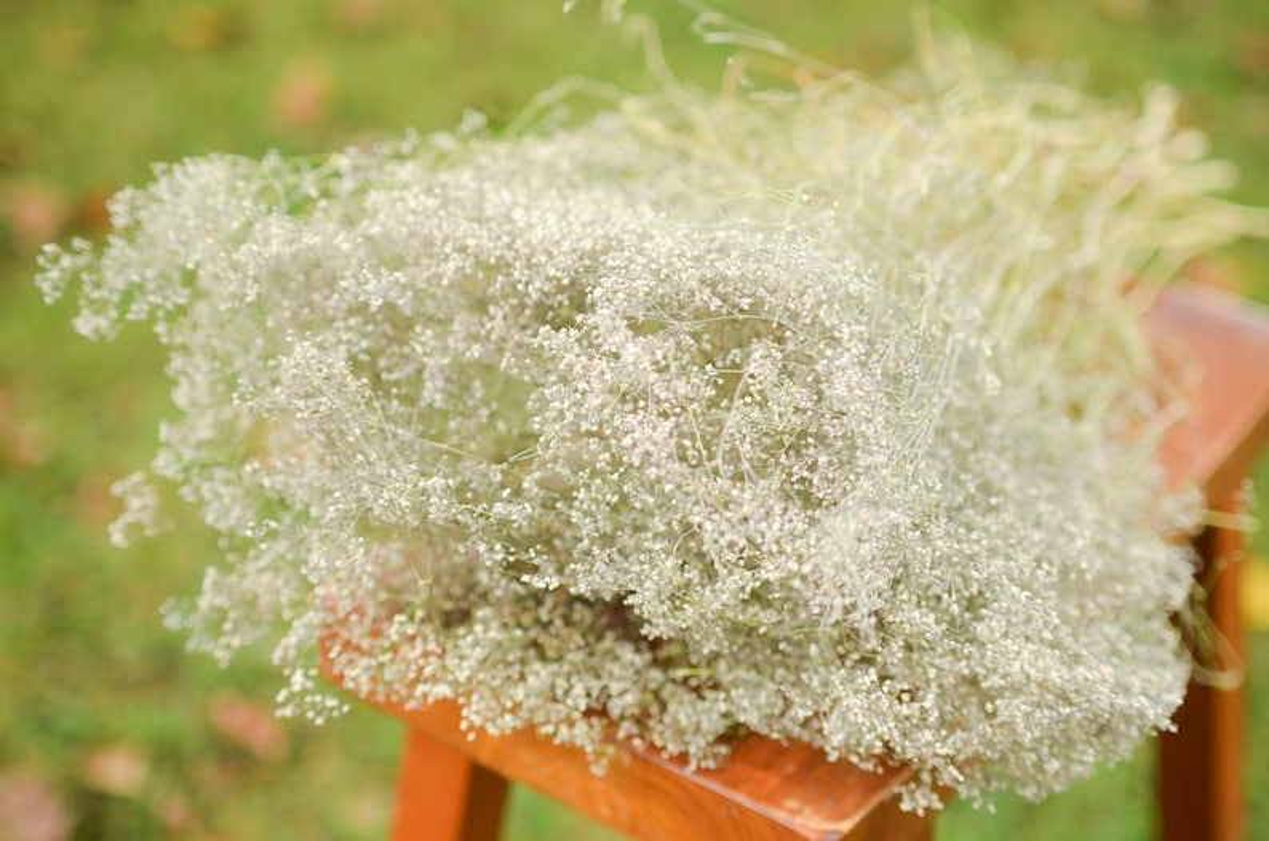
Between the bundle of dried flowers at pixel 694,419 and the spot at 175,566, the greater distance from the camera belongs to the spot at 175,566.
Looking through the camera, the fallen leaf on grass at pixel 248,726 is about 1.25 m away.
For the spot at 908,654 versus the spot at 416,117, the deeper object is the spot at 416,117.
From the bundle of dried flowers at pixel 694,419 to the fallen leaf on grass at pixel 248,726 it is 0.65 m.
The spot at 908,654 lies at a distance from the spot at 175,566 of about 0.77 m.
The spot at 1260,171 is at a depth of 1.68 m.
Taking depth into account, the spot at 416,117 and the spot at 1260,171 are 0.77 m apart.
